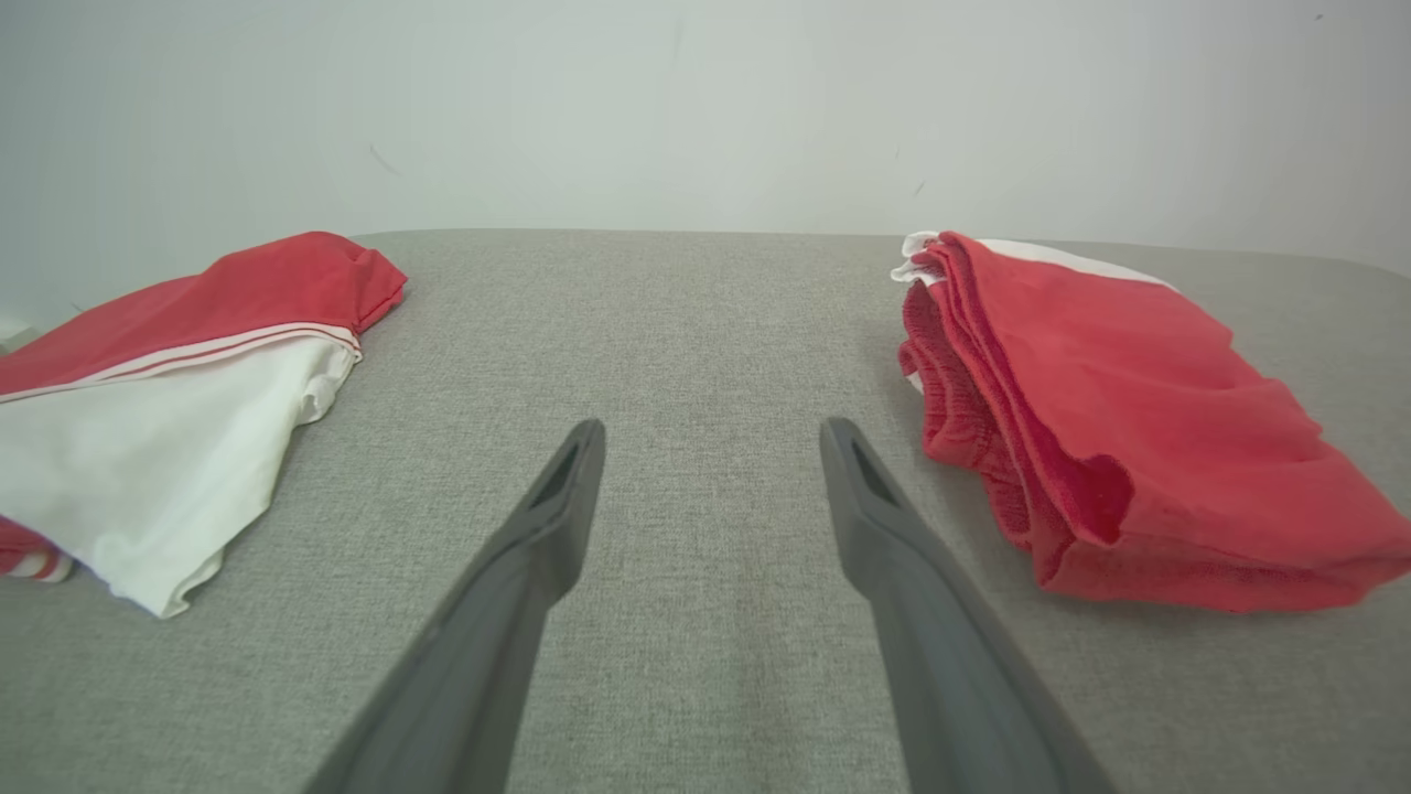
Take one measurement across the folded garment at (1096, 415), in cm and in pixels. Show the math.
Real span ~ 18.0 cm
Endpoints: (928, 232), (1277, 610)
Span in pixels = sqrt((1277 - 928)**2 + (610 - 232)**2) = 514 px
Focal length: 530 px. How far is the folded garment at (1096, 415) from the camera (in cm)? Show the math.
Depth = focal length * real span / span in pixels = 530 * 18.0 / 514 = 18.6 cm
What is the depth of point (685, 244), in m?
0.403
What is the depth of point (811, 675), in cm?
16.4
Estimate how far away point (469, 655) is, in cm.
6.4
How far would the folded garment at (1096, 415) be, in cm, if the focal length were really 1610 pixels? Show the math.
Depth = focal length * real span / span in pixels = 1610 * 18.0 / 514 = 56.4 cm
